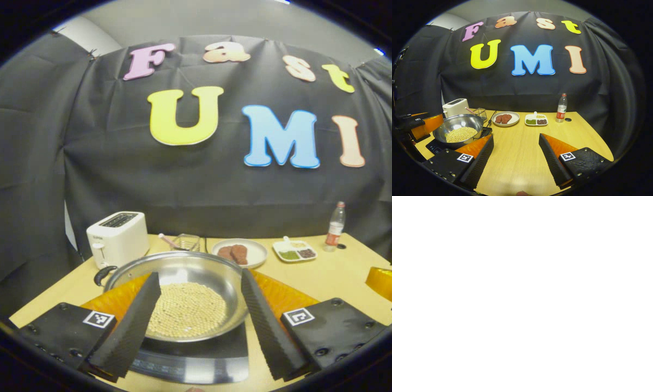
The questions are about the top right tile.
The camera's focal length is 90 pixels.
Operator: Under 40 inches from the camera, the surface at (494, 124)? (Y/N)
Robot: Y
Operator: What's the camera depth reading for the divided dish at (536, 120)?
Robot: 24.0 inches
Operator: Along the viewing direction, how far away is the bottle at (561, 108)?
Robot: 21.5 inches
Operator: What is the Euclidean distance between the bottle at (561, 108) and the surface at (510, 55)?
Robot: 24.5 inches
Operator: Estimate how far from the lens the surface at (485, 159) is.
Robot: 3.3 inches
